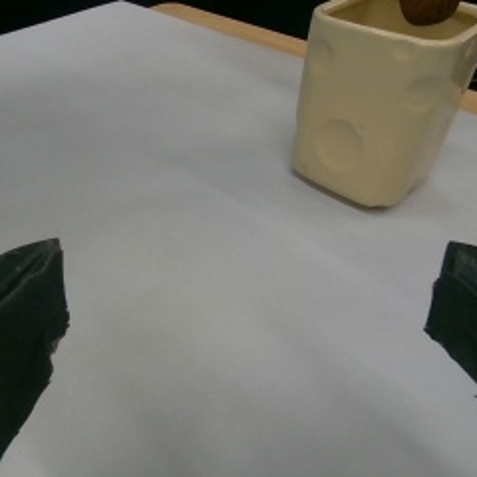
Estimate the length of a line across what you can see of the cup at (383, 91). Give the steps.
Physical size: about 9.6 cm
Endpoints: (305, 60), (453, 119)
Size in pixels = sqrt((453 - 305)^2 + (119 - 60)^2) = 159 px
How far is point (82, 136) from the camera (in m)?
0.350
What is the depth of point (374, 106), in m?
0.235
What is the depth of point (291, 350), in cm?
21.0
